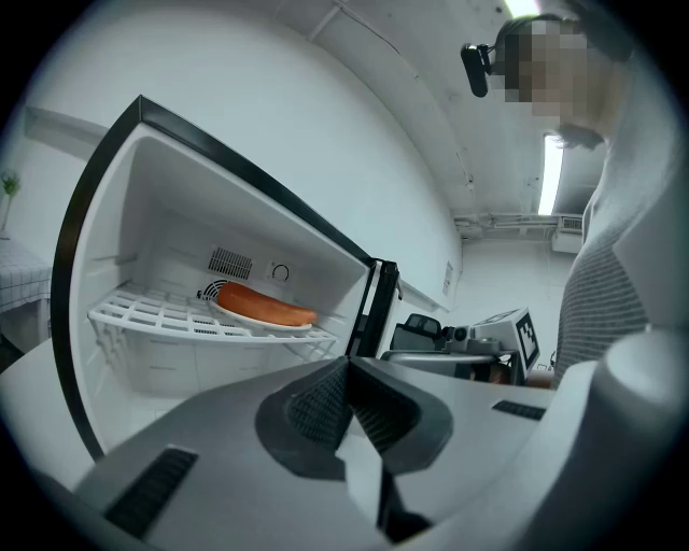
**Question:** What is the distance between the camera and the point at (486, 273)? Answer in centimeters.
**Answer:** about 311.5 centimeters

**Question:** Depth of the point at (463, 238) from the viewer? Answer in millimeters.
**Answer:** about 3703 millimeters

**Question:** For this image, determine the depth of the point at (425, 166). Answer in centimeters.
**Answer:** about 205.9 centimeters

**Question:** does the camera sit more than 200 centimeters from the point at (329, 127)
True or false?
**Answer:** false

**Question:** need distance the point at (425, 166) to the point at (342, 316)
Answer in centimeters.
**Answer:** about 277.7 centimeters

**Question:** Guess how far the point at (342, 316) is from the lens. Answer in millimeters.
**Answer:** about 328 millimeters

